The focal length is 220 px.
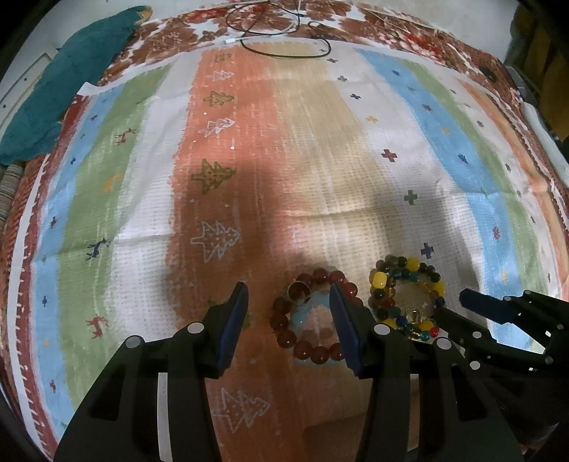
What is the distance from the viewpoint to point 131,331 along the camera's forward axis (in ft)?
0.45

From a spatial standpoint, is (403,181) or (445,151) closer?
(403,181)

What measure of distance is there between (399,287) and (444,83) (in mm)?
530

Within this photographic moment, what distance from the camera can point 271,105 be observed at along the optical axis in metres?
0.23

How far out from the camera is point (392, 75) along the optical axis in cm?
29.7

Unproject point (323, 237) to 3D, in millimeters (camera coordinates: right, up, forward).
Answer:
(29, -2, 178)

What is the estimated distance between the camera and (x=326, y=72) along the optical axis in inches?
10.74

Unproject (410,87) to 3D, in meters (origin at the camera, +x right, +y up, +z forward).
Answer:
(0.224, 0.270, 0.286)

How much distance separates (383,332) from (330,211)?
12.8 centimetres

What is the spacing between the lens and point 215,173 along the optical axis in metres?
0.19

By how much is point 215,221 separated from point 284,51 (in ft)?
1.14

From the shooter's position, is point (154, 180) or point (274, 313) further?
point (154, 180)

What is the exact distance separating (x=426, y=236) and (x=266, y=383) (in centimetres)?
18.9

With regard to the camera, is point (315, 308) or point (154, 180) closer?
point (315, 308)

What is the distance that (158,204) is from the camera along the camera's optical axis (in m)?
0.18

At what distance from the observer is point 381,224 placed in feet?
0.60

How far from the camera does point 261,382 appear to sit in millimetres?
130
